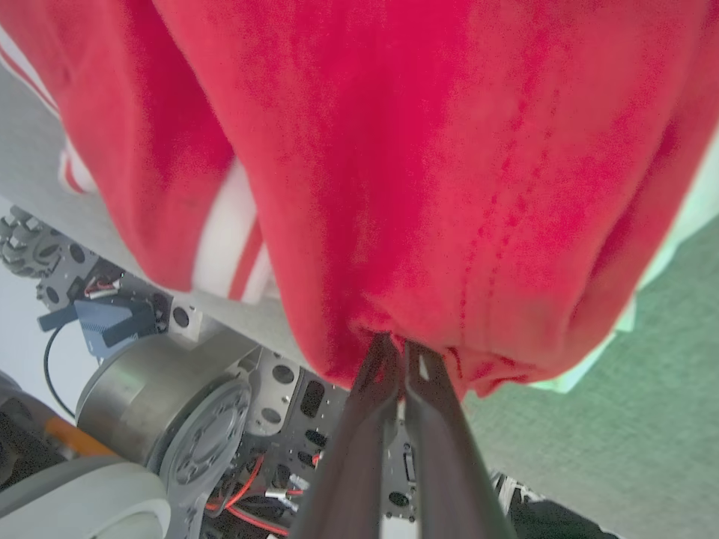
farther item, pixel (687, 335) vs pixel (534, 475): pixel (534, 475)
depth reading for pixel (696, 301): 7.4 cm
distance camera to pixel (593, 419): 9.7 cm
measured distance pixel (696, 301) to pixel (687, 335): 0.9 cm
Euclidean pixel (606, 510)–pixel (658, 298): 8.2 cm
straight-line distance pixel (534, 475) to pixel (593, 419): 3.6 cm
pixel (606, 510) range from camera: 11.2 cm
